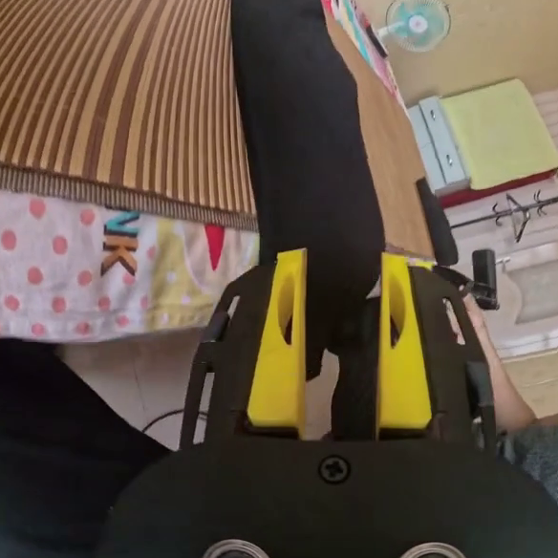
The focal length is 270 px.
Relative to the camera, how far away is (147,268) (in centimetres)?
19.8

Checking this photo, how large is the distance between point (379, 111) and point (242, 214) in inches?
33.75

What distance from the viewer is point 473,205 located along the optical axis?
2144mm

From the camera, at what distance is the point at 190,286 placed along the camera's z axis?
0.229 metres

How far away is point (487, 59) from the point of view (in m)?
1.369

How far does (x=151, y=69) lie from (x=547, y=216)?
299.2 centimetres

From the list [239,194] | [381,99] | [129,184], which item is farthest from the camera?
[381,99]

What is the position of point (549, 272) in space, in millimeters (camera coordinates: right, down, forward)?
(2517, -8, 1669)

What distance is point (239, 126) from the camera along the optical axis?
0.261 metres

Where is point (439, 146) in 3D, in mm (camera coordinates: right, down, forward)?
(1409, -1215, 1953)

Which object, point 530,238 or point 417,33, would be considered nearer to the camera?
point 417,33

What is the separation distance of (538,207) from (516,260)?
56.8cm

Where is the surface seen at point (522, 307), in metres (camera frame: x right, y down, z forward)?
(2.331, 0.332, 1.897)

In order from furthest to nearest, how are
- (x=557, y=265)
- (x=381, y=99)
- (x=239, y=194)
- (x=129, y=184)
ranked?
(x=557, y=265) → (x=381, y=99) → (x=239, y=194) → (x=129, y=184)

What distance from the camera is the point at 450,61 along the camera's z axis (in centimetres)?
151.6

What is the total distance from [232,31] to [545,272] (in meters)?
2.956

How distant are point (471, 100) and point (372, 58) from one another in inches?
69.30

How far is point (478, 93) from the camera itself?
1737mm

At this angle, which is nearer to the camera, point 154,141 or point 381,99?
point 154,141

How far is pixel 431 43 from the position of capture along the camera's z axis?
1080 mm

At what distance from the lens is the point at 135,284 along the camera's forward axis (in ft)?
0.635

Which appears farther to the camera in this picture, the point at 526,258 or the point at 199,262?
the point at 526,258
